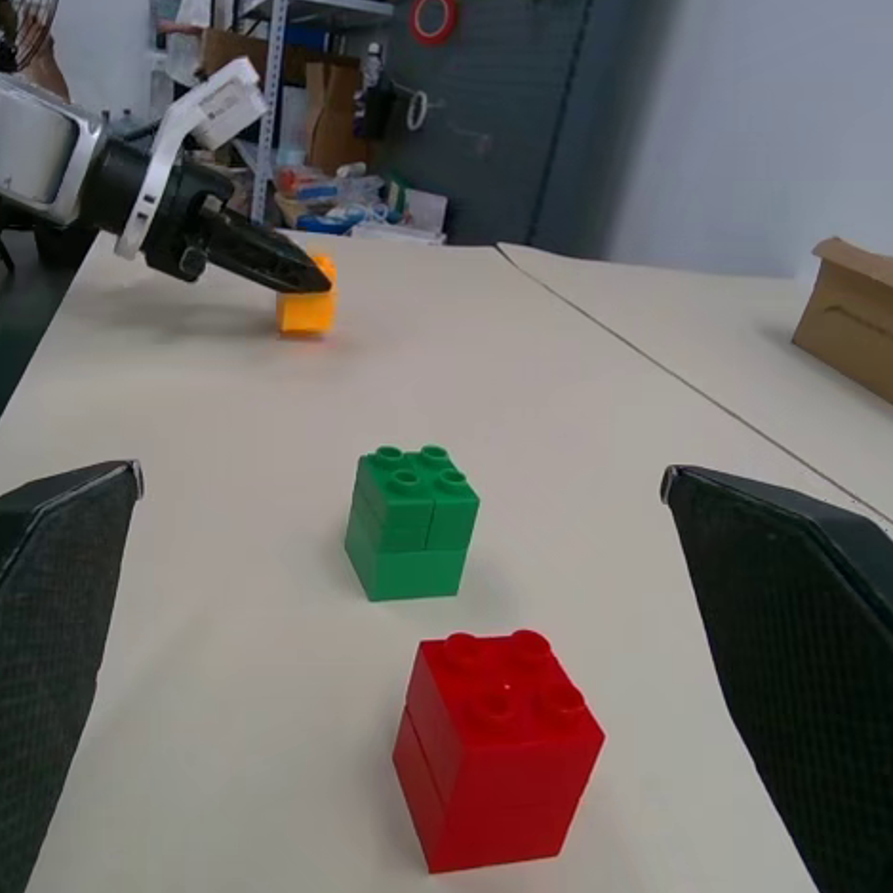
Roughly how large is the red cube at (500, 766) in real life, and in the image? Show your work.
True size ≈ 4.8 cm
Endpoints: (483, 637), (514, 861)
Apparent size = √((514 - 483)² + (861 - 637)²) = 226 px
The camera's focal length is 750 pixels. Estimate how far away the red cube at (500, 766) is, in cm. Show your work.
Depth = focal length · true size / apparent size = 750 · 4.8 / 226 = 15.9 cm
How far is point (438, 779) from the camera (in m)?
0.156
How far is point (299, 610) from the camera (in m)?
0.235
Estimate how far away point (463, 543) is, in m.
0.242
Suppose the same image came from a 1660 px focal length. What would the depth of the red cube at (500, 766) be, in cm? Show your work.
Depth = focal length · true size / apparent size = 1660 · 4.8 / 226 = 35.3 cm
